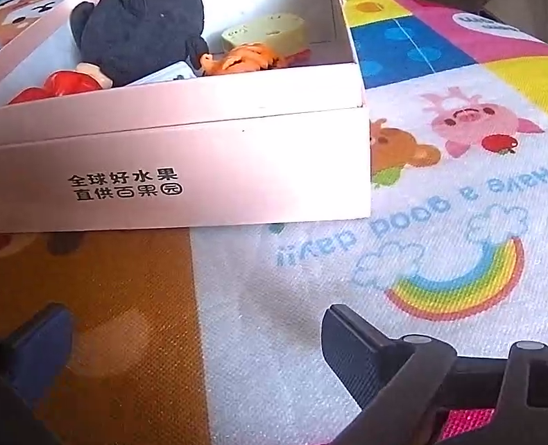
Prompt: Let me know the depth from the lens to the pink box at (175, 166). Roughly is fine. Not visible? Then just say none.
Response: 20 cm

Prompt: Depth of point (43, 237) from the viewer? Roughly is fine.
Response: 23 cm

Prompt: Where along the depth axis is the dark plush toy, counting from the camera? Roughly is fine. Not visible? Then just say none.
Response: 29 cm

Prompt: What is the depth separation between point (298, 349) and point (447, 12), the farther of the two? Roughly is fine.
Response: 21 cm

